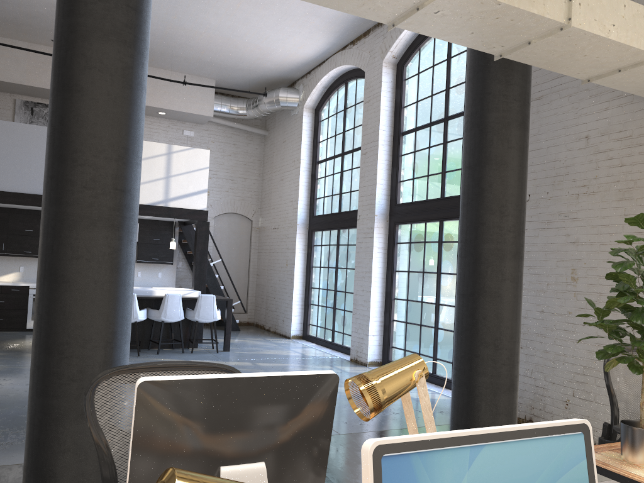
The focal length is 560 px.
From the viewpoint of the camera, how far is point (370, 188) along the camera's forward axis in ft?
28.8

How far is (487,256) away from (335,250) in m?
6.11

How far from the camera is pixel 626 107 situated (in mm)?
4896

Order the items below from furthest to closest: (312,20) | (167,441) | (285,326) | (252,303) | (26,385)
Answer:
(252,303) > (285,326) > (312,20) > (26,385) > (167,441)

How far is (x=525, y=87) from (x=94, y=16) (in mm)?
3214

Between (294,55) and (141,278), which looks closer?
(294,55)

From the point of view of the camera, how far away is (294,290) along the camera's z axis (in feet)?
37.0

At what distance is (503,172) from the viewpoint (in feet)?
14.5

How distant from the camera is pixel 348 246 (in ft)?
32.7

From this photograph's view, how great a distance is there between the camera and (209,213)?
12868 millimetres

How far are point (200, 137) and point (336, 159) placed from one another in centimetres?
385

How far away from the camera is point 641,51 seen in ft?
12.1

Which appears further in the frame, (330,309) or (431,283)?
(330,309)

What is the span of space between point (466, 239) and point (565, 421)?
3.62 meters

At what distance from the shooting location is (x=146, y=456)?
3.95ft

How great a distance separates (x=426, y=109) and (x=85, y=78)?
19.3 ft

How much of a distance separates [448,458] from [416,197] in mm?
7487

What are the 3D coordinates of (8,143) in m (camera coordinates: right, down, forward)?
(-4.91, -1.67, 8.73)

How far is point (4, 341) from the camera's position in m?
9.02

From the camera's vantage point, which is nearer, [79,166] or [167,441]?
[167,441]

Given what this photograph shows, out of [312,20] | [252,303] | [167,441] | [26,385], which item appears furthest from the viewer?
[252,303]

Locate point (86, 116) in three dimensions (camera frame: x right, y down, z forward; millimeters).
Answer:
(-1293, -732, 3060)

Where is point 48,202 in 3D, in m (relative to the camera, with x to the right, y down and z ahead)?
(-1.51, -0.27, 3.09)
